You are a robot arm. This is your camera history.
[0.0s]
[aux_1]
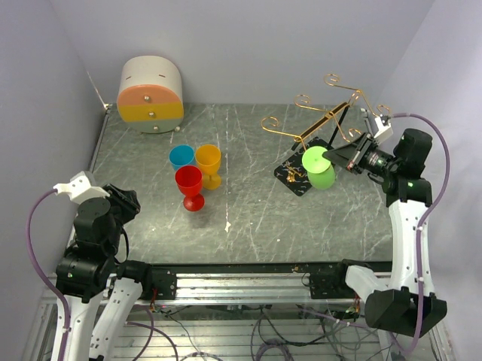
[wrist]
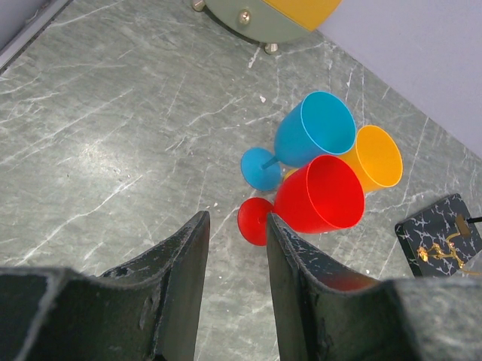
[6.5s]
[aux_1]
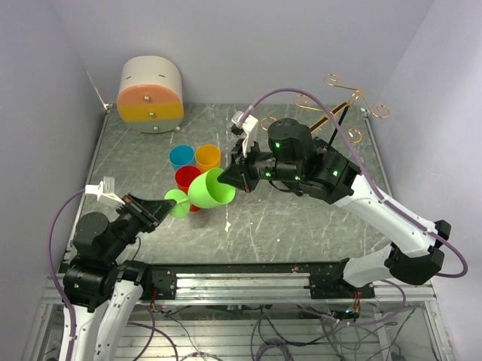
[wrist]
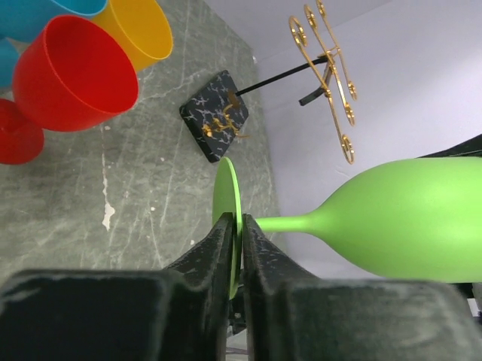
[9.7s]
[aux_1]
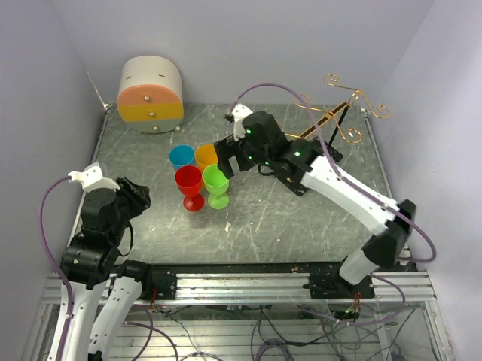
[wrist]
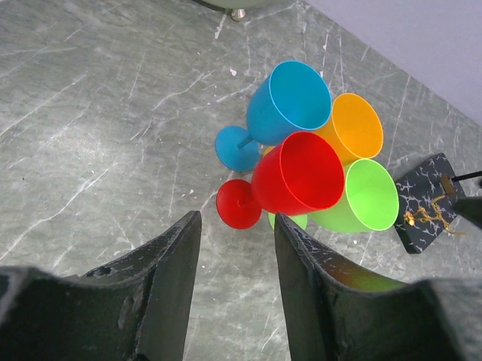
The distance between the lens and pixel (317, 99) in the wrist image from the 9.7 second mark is 348 mm.
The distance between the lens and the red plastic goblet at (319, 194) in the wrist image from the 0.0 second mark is 378 mm.
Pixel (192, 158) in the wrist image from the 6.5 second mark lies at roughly 596 mm from the camera.
